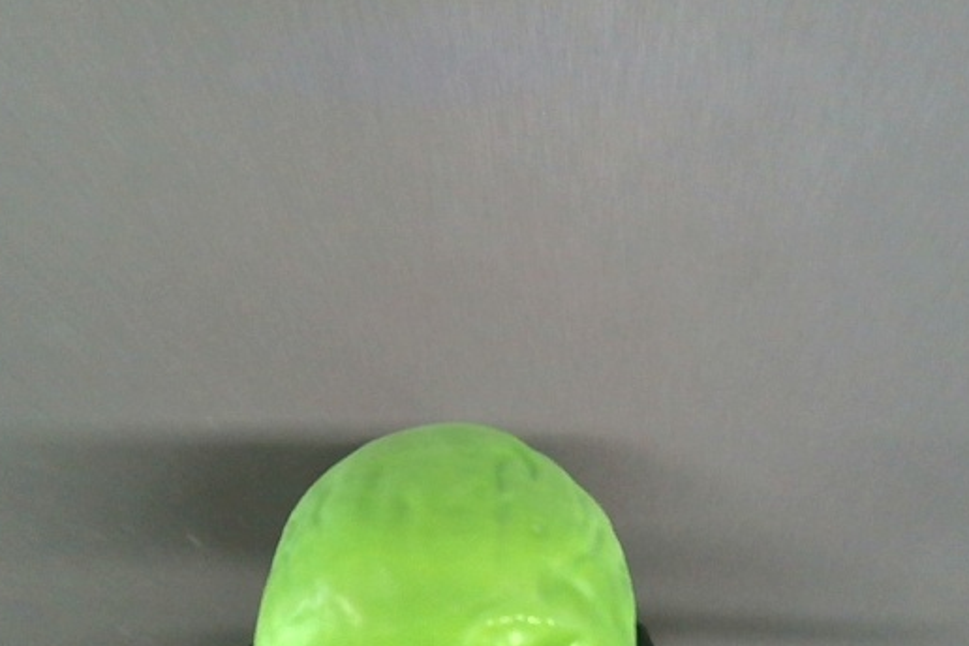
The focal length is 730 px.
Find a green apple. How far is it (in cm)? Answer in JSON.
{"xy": [447, 635], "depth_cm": 10.4}
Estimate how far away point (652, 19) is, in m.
0.17
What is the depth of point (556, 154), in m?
0.17
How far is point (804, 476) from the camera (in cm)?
18.8
